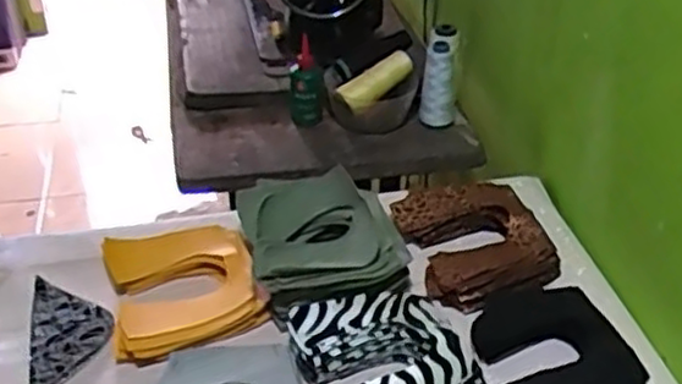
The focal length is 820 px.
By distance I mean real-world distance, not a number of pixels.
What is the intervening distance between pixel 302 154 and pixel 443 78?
20.7cm

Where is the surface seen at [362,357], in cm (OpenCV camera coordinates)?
(1.9, 14.6, 73.1)

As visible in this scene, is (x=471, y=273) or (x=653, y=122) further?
(x=471, y=273)

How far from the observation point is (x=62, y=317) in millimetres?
795

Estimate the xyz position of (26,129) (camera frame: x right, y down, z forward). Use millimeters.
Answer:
(-866, -175, 2373)

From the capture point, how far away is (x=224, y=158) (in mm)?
1029

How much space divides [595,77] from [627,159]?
0.10 m

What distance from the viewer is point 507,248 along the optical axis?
837 mm

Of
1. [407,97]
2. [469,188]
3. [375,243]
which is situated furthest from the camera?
[407,97]

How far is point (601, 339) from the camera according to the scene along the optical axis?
0.71 metres

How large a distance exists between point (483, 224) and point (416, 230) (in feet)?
0.24

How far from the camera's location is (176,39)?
1231 mm

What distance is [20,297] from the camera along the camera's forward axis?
0.82 m

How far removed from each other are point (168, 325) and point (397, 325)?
212 millimetres

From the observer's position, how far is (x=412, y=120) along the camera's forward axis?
3.573 feet

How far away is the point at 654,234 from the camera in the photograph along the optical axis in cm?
73.6

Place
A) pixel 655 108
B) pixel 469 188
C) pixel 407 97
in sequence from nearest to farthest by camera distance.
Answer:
pixel 655 108 < pixel 469 188 < pixel 407 97

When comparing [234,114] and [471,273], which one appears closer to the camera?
[471,273]

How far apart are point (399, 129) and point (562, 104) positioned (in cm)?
23.8

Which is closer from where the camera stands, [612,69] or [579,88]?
[612,69]

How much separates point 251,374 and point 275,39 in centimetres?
65.6

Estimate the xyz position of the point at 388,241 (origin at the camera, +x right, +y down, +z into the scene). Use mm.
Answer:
(46, 48, 796)

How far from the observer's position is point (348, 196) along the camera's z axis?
2.770 ft
